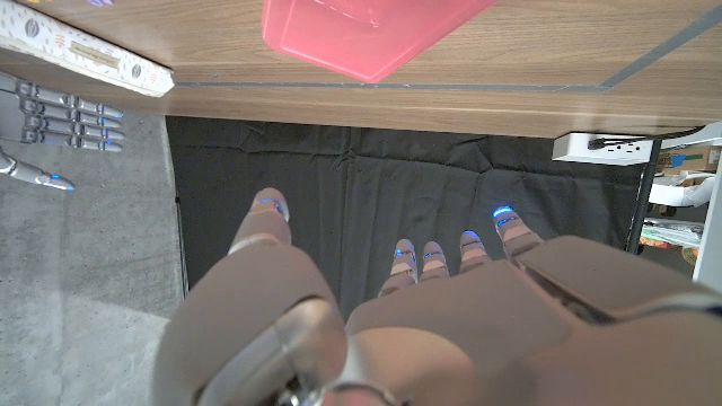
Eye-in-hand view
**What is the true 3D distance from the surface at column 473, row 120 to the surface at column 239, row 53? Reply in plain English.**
Roughly 44.2 centimeters in a straight line.

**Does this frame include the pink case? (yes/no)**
yes

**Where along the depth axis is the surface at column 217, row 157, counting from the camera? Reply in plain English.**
95.7 centimeters.

